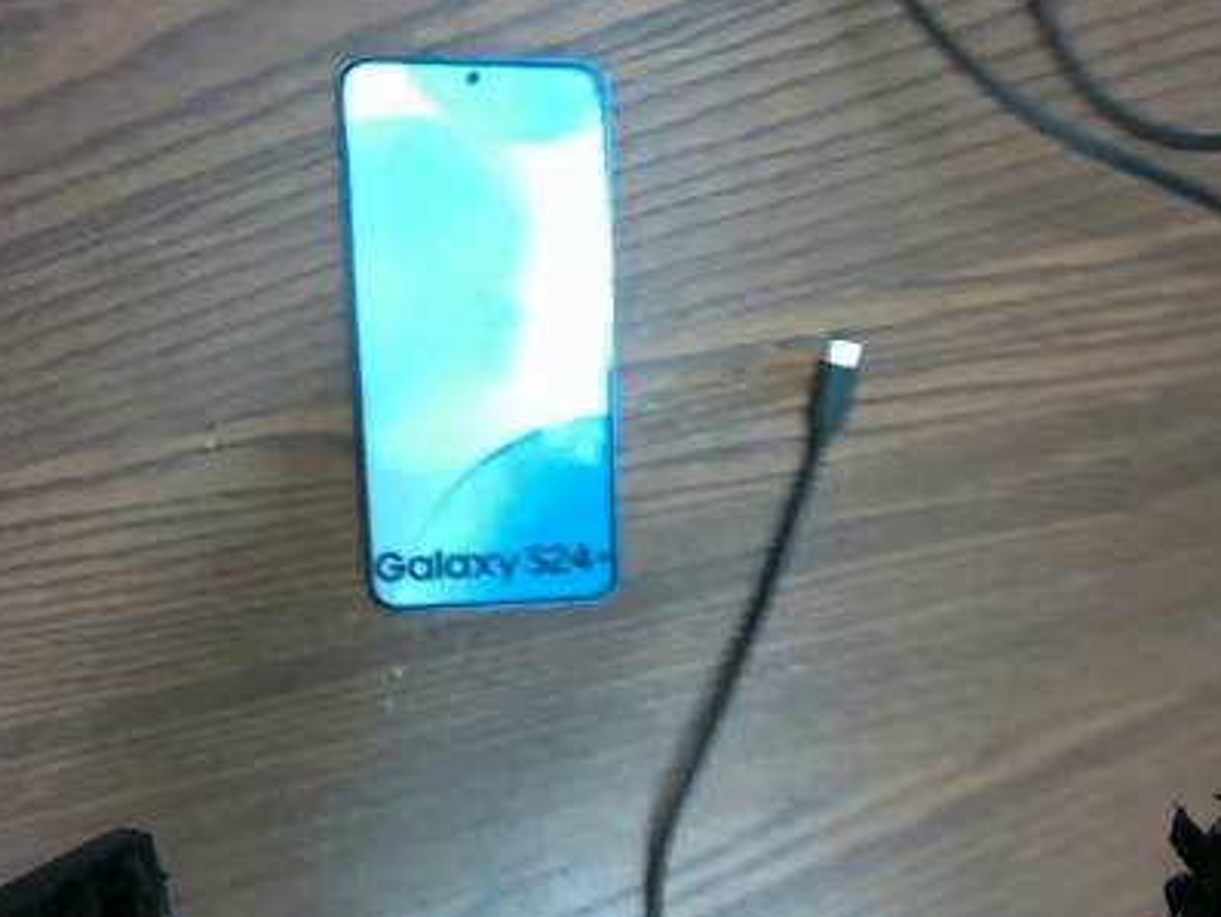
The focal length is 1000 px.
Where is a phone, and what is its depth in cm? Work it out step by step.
Position in the image: (473, 133)
Opposite edges: (472, 58), (491, 604)
Apparent size = sqrt((491 - 472)^2 + (604 - 58)^2) = 546 px
True size ≈ 15.6 cm
Depth = focal length * true size / apparent size = 1000 * 15.6 / 546 = 28.6 cm
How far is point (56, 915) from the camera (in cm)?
7.8
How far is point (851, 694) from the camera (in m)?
0.338
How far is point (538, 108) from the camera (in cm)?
28.2
